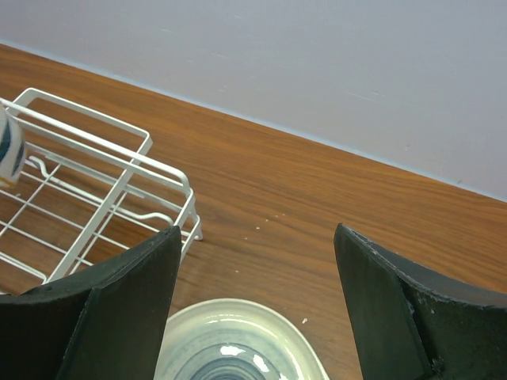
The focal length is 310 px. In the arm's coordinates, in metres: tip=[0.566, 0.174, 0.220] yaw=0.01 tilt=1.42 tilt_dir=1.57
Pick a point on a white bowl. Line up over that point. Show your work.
White bowl: at (226, 338)
Going straight down, the gripper lands at: (250, 306)
Error right in the picture ≈ -0.022 m
Error up in the picture ≈ -0.027 m
Picture right, in the arm's axes = (cos(yaw), sin(yaw)) = (cos(0.01), sin(0.01)) = (1.000, 0.010)
Picture up, in the arm's axes = (-sin(yaw), cos(yaw)) = (-0.010, 1.000)
Move = error right × picture right + error up × picture up = -0.022 × (1.000, 0.010) + (-0.027) × (-0.010, 1.000) = (-0.022, -0.027) m
Goal = tip + move = (0.566, 0.174) + (-0.022, -0.027) = (0.544, 0.147) m
Distance to move = √((-0.022)² + (-0.027)²) = 0.035 m
Already lined up (within 0.02 m)? 0.035 ≥ 0.02, so no
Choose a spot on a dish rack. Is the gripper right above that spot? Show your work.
Dish rack: at (108, 180)
Going straight down, the gripper lands at: (250, 306)
Error right in the picture ≈ -0.149 m
Error up in the picture ≈ 0.115 m
Picture right, in the arm's axes = (cos(yaw), sin(yaw)) = (cos(0.01), sin(0.01)) = (1.000, 0.010)
Picture up, in the arm's axes = (-sin(yaw), cos(yaw)) = (-0.010, 1.000)
Move = error right × picture right + error up × picture up = -0.149 × (1.000, 0.010) + 0.115 × (-0.010, 1.000) = (-0.150, 0.114) m
Goal = tip + move = (0.566, 0.174) + (-0.150, 0.114) = (0.416, 0.288) m
Distance to move = √((-0.150)² + 0.114²) = 0.188 m
Lined up (within 0.02 m)? 0.188 ≥ 0.02, so no
